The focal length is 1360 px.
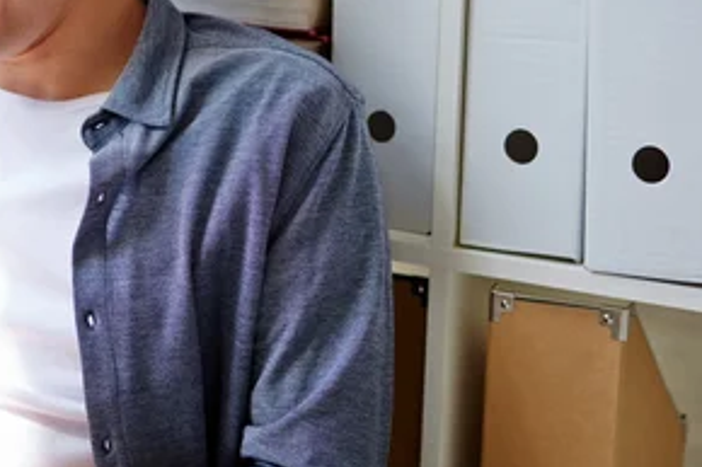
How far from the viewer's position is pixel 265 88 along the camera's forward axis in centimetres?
109

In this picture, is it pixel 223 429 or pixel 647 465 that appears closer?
pixel 223 429

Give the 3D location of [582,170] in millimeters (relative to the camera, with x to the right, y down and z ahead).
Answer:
(193, -53, 1159)

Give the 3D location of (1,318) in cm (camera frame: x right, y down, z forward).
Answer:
(-30, 7, 114)

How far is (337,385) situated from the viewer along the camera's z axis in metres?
1.03

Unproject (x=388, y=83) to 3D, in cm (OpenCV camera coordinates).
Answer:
(3, -13, 122)

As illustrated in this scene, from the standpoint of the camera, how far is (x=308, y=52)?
119 centimetres

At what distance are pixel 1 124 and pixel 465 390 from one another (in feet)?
1.63

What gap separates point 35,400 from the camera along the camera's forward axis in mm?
1123

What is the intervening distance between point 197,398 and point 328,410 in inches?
4.6

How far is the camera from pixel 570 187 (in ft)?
3.83

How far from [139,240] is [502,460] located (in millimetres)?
401

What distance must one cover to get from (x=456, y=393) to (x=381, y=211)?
0.83 feet

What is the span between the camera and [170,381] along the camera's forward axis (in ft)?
3.52

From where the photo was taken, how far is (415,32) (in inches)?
47.3

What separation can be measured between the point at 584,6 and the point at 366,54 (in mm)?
207

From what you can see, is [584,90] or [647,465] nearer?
[584,90]

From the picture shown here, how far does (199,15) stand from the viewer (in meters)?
1.23

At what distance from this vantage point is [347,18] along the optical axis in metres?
1.22

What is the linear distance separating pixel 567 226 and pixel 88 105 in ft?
1.39
